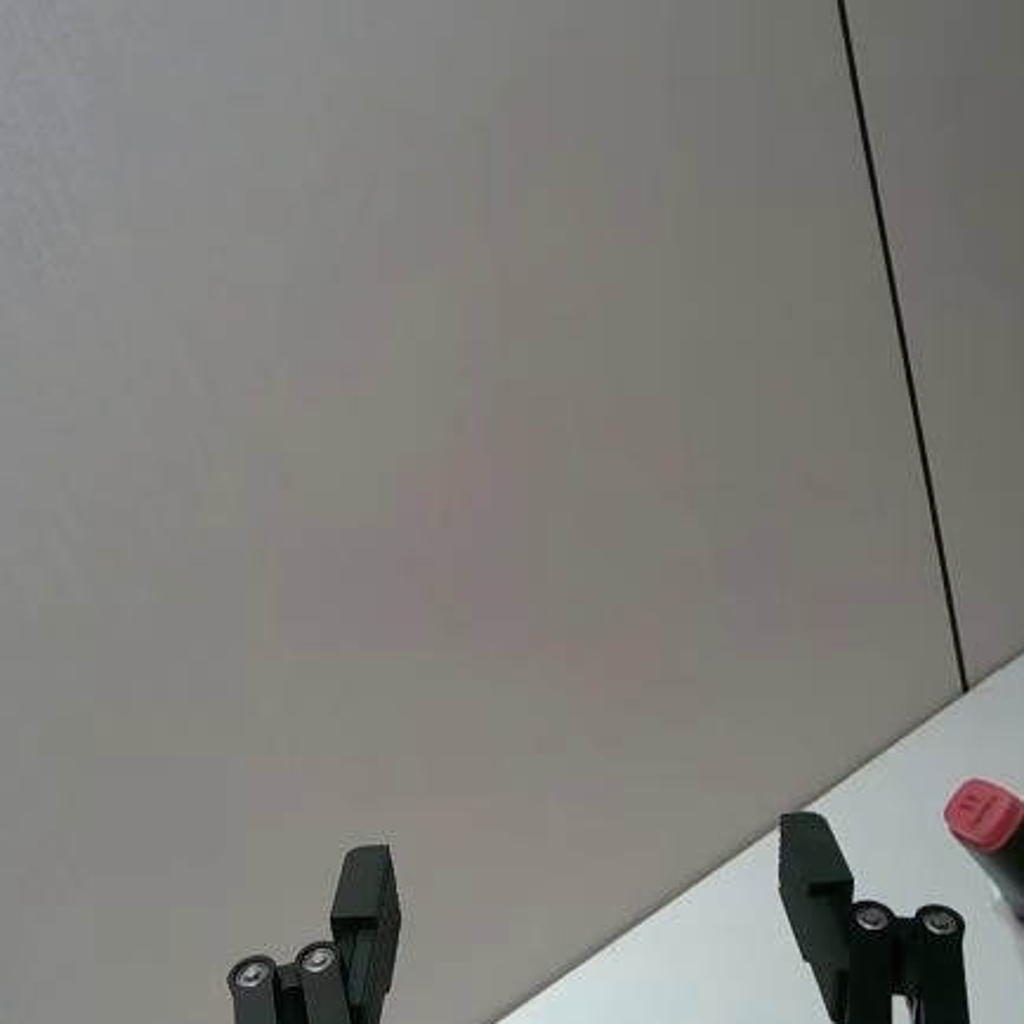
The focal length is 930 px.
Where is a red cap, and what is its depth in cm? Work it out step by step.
Location: (985, 812)
Endpoints: (966, 840), (1001, 787)
Span in the image = sqrt((1001 - 966)^2 + (840 - 787)^2) = 64 px
Physical span: about 1.3 cm
Distance = focal length * physical span / span in the image = 930 * 1.3 / 64 = 18.9 cm
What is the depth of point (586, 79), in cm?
35.4
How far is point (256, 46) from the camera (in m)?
0.297
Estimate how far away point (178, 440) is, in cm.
30.1
